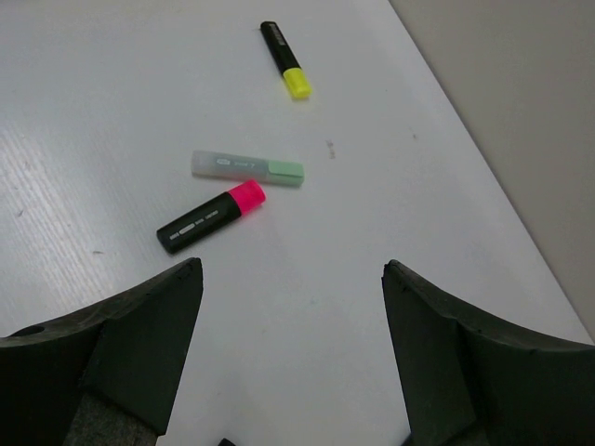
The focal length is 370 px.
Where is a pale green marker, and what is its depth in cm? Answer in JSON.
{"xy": [216, 164], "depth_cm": 34.6}
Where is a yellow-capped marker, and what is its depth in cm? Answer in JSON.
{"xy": [294, 76], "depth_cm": 43.2}
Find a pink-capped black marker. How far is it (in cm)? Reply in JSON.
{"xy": [234, 203], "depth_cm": 33.5}
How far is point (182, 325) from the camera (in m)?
0.127
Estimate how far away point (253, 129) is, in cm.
39.3
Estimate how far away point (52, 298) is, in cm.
25.5
